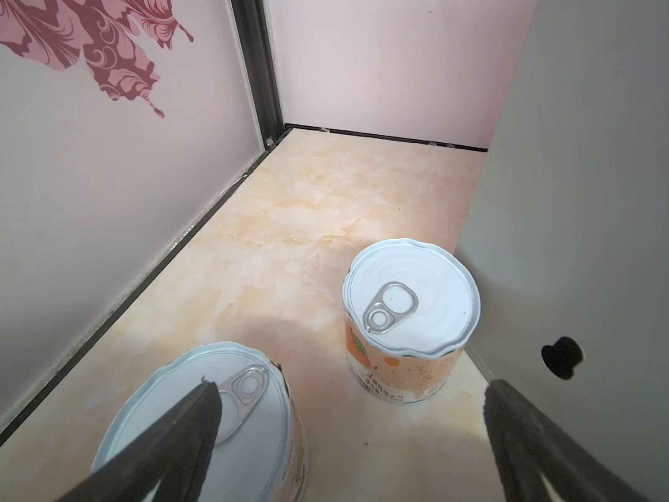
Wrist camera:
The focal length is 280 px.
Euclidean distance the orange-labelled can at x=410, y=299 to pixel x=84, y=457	20 centimetres
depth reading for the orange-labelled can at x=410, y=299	15 centimetres
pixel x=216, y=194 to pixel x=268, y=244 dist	18 centimetres
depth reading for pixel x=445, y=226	28 centimetres
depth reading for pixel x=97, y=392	19 centimetres
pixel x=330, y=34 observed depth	37 centimetres
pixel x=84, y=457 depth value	17 centimetres
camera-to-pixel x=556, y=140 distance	10 centimetres
